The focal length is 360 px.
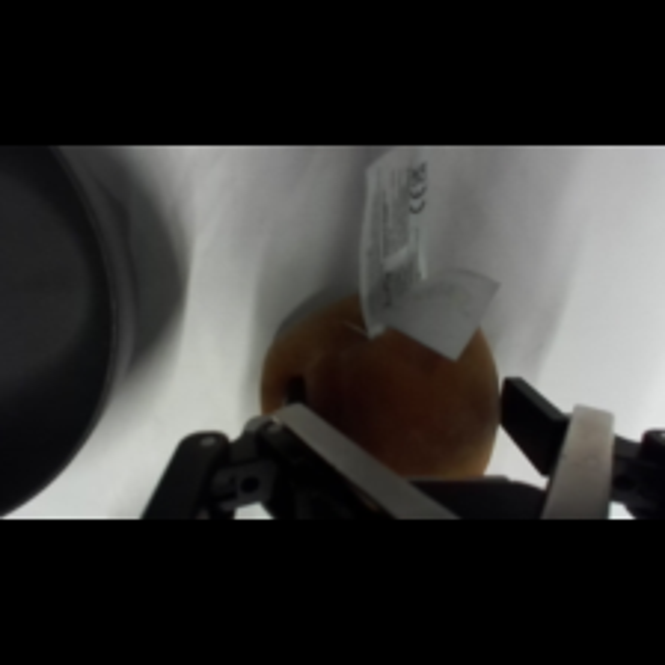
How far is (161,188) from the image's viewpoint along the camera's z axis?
0.159 meters

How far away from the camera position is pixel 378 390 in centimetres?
13.4

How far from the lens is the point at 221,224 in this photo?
164 mm

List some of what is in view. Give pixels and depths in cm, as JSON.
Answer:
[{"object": "black bowl", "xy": [75, 328], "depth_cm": 16.9}, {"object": "potato", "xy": [390, 390], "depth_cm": 13.4}, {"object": "white paper tag", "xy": [408, 268], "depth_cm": 15.0}, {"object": "white desk", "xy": [565, 238], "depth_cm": 17.6}]

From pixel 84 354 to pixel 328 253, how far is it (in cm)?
12.3

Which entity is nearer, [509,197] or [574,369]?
[509,197]

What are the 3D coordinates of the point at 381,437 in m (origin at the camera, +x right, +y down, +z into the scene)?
(0.018, 0.038, 0.134)

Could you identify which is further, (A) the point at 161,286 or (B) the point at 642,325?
(B) the point at 642,325

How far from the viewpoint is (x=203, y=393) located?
0.591 ft

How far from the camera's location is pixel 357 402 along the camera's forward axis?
13.4 cm

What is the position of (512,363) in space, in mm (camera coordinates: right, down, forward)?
(93, 14, 188)

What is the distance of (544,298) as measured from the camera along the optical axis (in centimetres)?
18.2

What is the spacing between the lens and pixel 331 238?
0.168 metres

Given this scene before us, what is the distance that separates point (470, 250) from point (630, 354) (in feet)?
0.351

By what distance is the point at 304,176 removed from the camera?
16.2cm

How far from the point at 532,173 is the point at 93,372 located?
22.1 cm

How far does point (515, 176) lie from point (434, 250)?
0.162 feet

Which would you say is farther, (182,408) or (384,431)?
(182,408)
